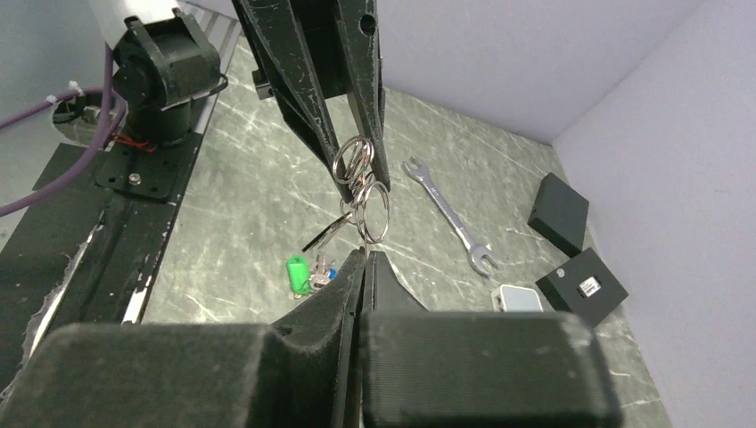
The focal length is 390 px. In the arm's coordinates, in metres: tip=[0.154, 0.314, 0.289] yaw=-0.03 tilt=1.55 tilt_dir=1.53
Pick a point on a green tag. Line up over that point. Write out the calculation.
Green tag: pixel (298, 267)
Where the gripper would land: (251, 407)
Error right in the picture ≈ 0.021 m
Error up in the picture ≈ 0.148 m
Picture right, in the arm's axes = (cos(yaw), sin(yaw)) = (cos(-0.03), sin(-0.03)) = (1.000, -0.030)
Picture up, in the arm's axes = (-sin(yaw), cos(yaw)) = (0.030, 1.000)
Move = error right * picture right + error up * picture up = 0.021 * (1.000, -0.030) + 0.148 * (0.030, 1.000) = (0.025, 0.147) m
New position = tip + move = (0.154, 0.314) + (0.025, 0.147) = (0.179, 0.461) m
Distance to move = sqrt(0.025^2 + 0.147^2) = 0.149 m
Lined up to begin with (within 0.02 m)? 0.149 >= 0.02, so no
